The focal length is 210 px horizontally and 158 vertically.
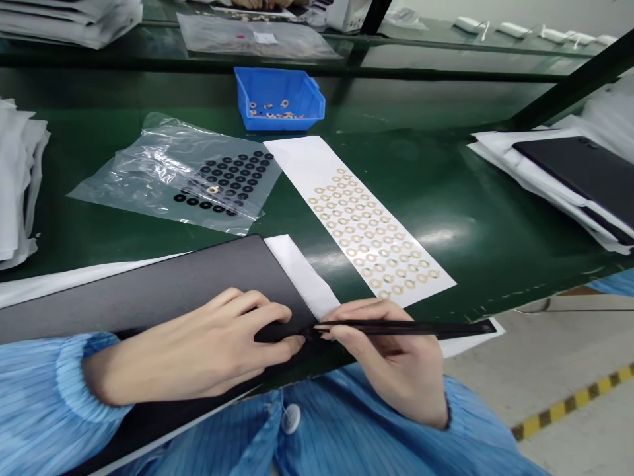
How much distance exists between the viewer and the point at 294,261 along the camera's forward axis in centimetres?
21.6

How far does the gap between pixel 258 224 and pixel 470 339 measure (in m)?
0.846

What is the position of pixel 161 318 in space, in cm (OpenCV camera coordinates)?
(-12.8, 8.9, 14.7)

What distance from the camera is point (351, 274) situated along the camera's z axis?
0.234 m

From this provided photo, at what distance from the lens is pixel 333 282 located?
8.76 inches

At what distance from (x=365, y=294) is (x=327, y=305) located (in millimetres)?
46

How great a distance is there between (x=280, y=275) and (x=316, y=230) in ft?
0.278

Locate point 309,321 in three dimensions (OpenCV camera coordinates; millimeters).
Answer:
(-8, 101, 190)

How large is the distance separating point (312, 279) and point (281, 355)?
9.1 cm

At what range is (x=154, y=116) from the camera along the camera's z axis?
0.766ft

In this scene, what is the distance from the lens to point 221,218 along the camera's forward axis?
217 mm

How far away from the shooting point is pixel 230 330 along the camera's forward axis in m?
0.123

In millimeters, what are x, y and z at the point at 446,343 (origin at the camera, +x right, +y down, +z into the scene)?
(373, 418, 715)

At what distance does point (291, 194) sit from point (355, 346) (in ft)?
0.718

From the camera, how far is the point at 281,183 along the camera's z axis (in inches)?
10.71

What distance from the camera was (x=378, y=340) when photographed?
189 mm

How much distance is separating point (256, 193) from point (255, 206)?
1.08 inches

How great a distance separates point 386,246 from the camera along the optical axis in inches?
10.64

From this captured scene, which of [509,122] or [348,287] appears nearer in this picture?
[348,287]

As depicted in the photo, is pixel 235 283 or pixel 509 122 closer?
pixel 235 283
